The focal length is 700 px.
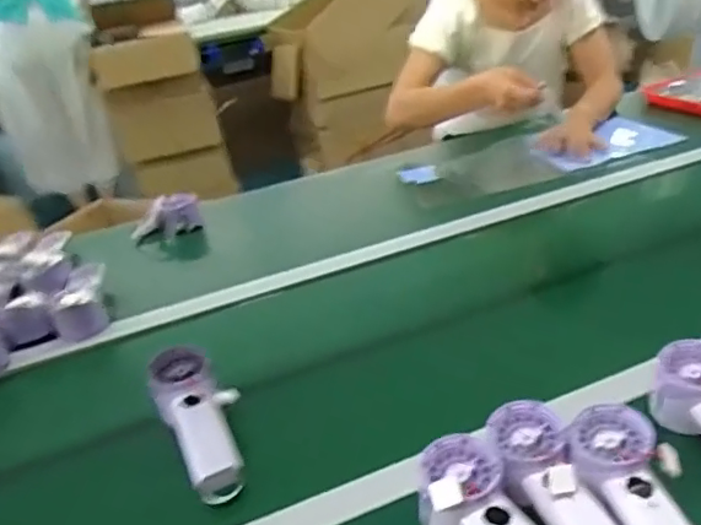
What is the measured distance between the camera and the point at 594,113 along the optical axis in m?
1.530

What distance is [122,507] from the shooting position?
47.78 inches

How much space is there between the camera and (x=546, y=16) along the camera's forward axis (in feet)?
4.829

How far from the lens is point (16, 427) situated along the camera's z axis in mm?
1057

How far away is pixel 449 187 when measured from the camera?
139.2cm

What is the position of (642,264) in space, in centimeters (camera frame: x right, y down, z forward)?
(53.4, 0.3, 122.2)

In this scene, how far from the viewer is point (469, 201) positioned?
135.8cm

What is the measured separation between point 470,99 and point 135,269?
0.690m

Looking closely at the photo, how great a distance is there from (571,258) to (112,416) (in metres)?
0.798

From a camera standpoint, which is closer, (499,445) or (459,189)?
(499,445)

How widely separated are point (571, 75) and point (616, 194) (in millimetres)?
463

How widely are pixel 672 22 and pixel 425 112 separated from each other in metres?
0.757

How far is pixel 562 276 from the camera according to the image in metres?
1.189

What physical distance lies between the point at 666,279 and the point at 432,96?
57.2cm

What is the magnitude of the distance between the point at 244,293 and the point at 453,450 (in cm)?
52.8

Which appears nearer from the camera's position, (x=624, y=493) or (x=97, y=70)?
(x=624, y=493)

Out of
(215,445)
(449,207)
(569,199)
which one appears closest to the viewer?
(215,445)

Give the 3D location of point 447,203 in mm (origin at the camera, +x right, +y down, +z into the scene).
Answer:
(195, -116, 1363)

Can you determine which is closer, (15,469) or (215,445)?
(215,445)

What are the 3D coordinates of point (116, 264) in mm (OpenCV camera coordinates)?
(-361, 5, 1146)

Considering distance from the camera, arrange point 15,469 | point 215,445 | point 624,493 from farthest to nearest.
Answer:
point 15,469 > point 215,445 > point 624,493

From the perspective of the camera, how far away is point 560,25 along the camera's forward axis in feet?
4.976

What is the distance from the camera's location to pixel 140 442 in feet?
3.851
